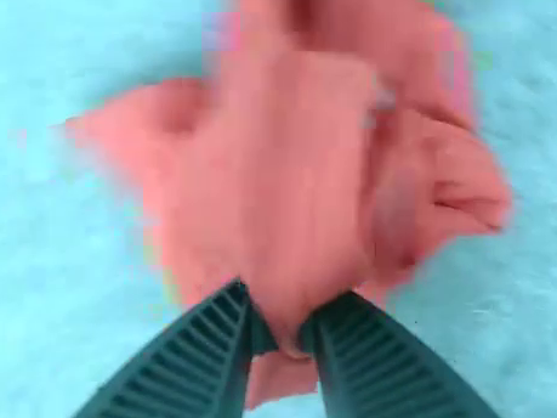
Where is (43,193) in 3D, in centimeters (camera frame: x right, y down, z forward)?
(-11.7, -0.8, 28.3)

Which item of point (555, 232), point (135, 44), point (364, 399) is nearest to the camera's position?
point (364, 399)

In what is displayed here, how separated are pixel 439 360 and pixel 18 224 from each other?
0.25 m

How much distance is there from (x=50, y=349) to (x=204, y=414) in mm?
223

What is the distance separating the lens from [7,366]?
0.944 ft

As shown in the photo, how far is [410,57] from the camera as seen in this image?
8.16 inches

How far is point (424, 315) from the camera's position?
242mm

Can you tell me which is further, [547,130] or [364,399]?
[547,130]

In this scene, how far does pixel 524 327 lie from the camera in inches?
9.16

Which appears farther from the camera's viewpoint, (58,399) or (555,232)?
(58,399)

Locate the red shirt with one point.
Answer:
[307,151]

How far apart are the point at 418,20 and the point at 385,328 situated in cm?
14.5

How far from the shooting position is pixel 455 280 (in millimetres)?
239

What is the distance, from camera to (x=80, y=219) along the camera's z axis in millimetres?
278

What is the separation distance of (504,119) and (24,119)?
232 mm

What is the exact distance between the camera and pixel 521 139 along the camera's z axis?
23.2cm

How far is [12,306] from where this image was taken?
0.29m

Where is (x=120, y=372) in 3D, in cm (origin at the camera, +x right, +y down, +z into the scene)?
(-2.6, 2.7, 9.5)
